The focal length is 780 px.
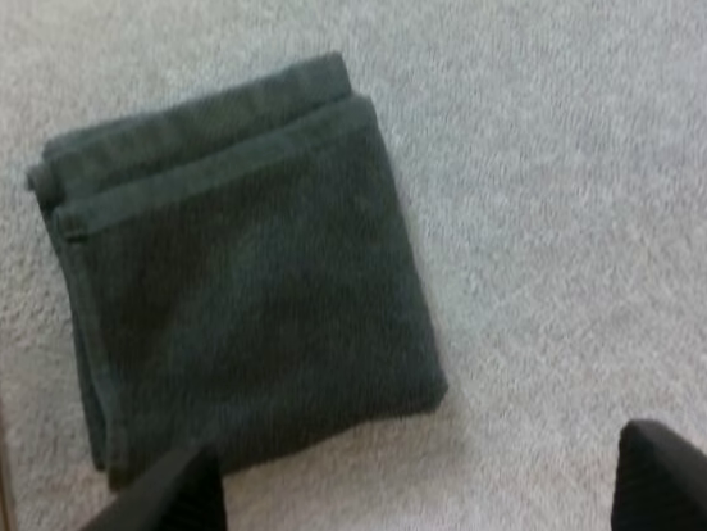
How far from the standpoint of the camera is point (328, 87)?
32.6 cm

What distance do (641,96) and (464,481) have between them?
0.596 ft

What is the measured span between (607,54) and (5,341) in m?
0.291

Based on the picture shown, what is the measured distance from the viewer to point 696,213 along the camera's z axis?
32.9cm

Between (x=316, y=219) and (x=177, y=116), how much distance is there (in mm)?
76

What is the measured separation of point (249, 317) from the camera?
0.322 metres

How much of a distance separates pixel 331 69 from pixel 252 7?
0.058 metres

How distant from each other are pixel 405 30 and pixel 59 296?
0.632 ft

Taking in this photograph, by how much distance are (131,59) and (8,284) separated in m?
0.114

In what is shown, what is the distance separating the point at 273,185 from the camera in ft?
1.071

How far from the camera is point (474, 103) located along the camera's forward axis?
343 mm

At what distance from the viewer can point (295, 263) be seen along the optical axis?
12.62 inches

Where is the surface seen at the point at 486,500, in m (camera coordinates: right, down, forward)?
(0.056, 0.099, 0.325)

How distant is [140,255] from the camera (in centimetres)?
33.0

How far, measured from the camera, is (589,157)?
336 mm

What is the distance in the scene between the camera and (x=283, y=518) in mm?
332

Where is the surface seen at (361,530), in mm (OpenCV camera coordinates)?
(4, 112, 328)

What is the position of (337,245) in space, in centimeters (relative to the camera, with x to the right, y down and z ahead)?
(-0.7, -0.8, 31.8)
